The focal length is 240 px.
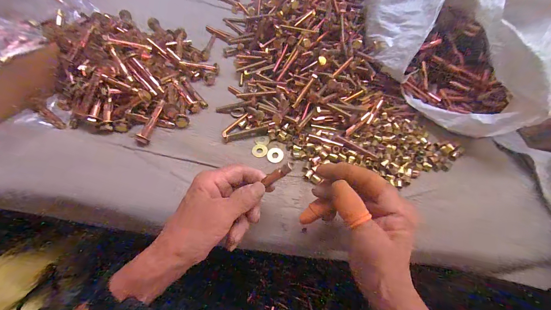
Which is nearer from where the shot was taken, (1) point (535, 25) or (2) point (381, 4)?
(1) point (535, 25)

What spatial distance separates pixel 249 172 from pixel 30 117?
0.31m

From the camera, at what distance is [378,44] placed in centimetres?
38.0

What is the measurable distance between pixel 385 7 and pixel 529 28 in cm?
17.5

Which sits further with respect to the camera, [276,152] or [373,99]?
[373,99]

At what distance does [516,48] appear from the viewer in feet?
0.83

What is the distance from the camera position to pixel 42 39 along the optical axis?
310 mm

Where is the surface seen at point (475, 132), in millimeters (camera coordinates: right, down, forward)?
(258, -29, 304)

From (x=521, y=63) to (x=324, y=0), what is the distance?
29.4 centimetres

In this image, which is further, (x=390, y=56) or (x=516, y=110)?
(x=390, y=56)

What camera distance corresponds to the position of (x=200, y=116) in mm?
347

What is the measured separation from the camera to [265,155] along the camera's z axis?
12.42 inches

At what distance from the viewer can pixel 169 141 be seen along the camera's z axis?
1.059 ft

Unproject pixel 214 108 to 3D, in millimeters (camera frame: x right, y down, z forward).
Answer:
(-92, -71, 358)

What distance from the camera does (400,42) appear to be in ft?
1.12

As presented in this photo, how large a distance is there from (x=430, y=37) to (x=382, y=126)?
0.17m

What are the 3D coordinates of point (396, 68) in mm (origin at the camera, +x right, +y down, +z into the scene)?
(179, -129, 348)

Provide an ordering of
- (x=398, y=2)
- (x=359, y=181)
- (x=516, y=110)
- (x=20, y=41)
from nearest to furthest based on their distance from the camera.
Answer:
1. (x=359, y=181)
2. (x=516, y=110)
3. (x=20, y=41)
4. (x=398, y=2)

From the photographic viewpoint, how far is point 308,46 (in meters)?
0.37

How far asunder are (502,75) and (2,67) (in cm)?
59.2

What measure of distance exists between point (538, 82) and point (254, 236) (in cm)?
34.4

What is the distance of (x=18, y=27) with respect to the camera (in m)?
0.29

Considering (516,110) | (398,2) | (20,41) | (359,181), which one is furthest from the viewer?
(398,2)
